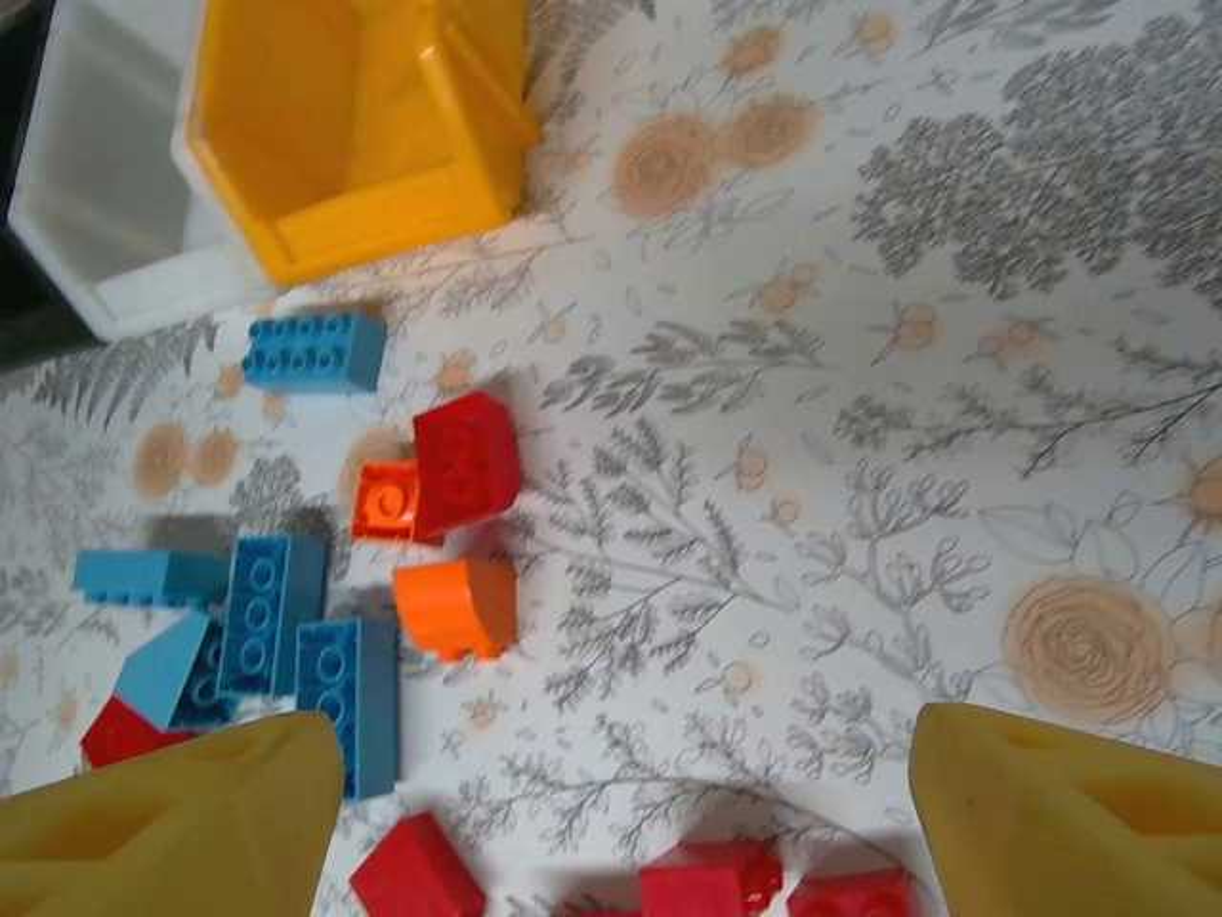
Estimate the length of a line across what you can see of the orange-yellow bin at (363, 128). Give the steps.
Actual size ≈ 13.8 cm
Edge pixels: (188, 142), (533, 142)
Apparent size = 533 - 188 = 345 px
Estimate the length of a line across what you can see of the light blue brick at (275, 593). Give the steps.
Actual size ≈ 6.2 cm
Edge pixels: (265, 694), (281, 536)
Apparent size = sqrt((281 - 265)^2 + (694 - 536)^2) = 159 px
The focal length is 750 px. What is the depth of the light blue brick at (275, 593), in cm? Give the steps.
Distance = focal length * actual size / apparent size = 750 * 6.2 / 159 = 29.2 cm
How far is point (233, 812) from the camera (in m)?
0.070
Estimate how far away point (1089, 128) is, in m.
0.231
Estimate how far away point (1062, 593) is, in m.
0.205
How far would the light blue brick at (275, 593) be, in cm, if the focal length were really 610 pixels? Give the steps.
Distance = focal length * actual size / apparent size = 610 * 6.2 / 159 = 23.8 cm
